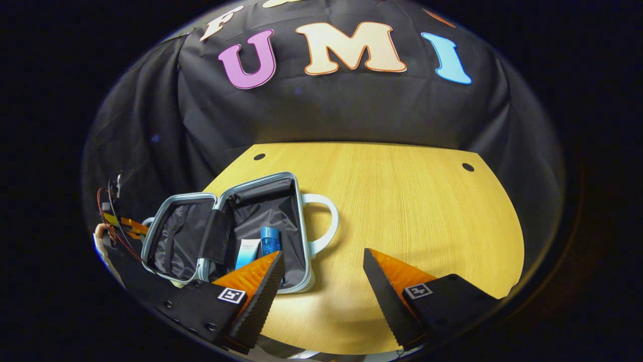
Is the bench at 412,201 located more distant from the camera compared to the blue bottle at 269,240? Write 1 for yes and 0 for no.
1

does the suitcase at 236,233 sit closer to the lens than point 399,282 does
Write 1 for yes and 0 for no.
0

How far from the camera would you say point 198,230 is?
0.316 m

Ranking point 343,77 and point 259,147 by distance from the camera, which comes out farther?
point 259,147

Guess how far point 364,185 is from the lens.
0.454 m

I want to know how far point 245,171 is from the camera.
0.604 m

